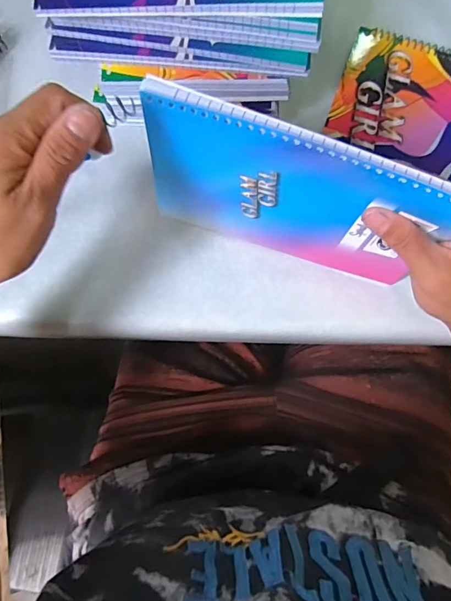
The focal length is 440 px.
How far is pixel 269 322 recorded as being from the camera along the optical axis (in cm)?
35.2

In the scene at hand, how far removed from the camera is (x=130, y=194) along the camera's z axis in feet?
1.190

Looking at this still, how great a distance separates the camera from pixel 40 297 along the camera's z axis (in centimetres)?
34.8

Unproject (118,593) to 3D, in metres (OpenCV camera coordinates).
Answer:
(-0.055, 0.147, 0.231)

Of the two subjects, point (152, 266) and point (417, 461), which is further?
point (417, 461)

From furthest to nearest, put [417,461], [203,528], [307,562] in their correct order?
[417,461]
[203,528]
[307,562]

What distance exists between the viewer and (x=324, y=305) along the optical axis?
0.354m

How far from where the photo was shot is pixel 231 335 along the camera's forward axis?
1.169 feet

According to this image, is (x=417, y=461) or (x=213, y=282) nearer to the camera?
(x=213, y=282)

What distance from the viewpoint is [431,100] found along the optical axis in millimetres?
383

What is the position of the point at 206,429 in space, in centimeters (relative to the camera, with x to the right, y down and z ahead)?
(-2.0, 12.3, 43.5)

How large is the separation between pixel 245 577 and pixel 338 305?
19.7cm

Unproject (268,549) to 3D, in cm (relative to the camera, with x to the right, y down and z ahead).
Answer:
(2.3, 13.7, 25.7)

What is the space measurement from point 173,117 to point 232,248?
0.144 meters

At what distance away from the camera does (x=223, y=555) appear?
26.1cm

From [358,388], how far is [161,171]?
29.3 cm

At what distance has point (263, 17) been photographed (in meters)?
0.288

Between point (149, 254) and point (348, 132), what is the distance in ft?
0.665

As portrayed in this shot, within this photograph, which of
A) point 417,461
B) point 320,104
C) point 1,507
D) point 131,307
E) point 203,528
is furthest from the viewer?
point 1,507

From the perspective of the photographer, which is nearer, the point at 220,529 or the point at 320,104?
the point at 220,529

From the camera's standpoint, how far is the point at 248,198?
297mm

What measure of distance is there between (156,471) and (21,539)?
2.174ft

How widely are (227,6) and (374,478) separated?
1.310ft
